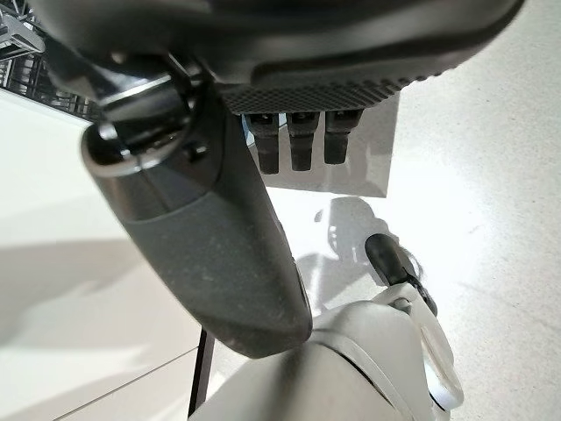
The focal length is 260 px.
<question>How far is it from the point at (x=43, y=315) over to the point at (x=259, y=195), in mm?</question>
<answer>442</answer>
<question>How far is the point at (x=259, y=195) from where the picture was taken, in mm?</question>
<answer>62</answer>
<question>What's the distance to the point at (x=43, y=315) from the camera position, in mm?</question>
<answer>349</answer>
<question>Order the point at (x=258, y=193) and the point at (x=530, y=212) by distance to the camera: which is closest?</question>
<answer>point at (x=258, y=193)</answer>
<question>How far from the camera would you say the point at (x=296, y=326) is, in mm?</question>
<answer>83</answer>
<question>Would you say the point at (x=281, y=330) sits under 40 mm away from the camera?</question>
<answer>no</answer>
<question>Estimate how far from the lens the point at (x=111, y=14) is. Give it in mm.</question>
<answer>36</answer>
